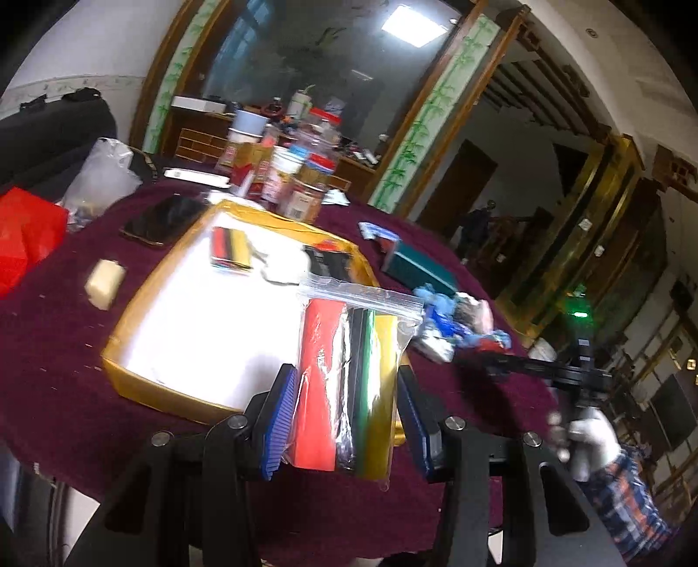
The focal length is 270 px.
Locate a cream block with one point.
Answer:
[104, 284]

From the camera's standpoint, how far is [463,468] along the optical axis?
5.4cm

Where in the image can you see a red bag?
[26, 236]

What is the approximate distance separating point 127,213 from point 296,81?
54.03 inches

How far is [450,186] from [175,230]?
522.6 centimetres

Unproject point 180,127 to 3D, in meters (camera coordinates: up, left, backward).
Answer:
(0.932, 0.881, -1.010)

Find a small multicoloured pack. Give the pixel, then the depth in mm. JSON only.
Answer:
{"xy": [229, 251], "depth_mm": 292}

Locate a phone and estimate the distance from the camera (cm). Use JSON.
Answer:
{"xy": [161, 220], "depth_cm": 29.6}

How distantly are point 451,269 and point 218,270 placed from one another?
69.2 centimetres

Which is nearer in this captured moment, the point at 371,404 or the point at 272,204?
the point at 371,404

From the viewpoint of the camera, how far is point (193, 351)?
0.19 metres

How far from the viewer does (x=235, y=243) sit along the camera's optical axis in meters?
0.31

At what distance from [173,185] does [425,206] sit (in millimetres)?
5042

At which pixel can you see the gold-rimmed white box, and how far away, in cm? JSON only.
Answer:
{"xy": [144, 384], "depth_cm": 12.0}

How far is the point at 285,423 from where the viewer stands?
0.307 ft

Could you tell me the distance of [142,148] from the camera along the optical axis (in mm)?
1110

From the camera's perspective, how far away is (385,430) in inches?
4.14

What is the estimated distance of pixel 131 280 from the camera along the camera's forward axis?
20.9cm

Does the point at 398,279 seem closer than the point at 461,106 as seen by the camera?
Yes

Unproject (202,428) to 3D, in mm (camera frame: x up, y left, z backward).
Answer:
(-87, 97, -150)

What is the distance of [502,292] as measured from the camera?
234.6 cm

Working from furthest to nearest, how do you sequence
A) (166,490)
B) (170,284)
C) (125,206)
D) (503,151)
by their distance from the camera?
(503,151)
(125,206)
(170,284)
(166,490)
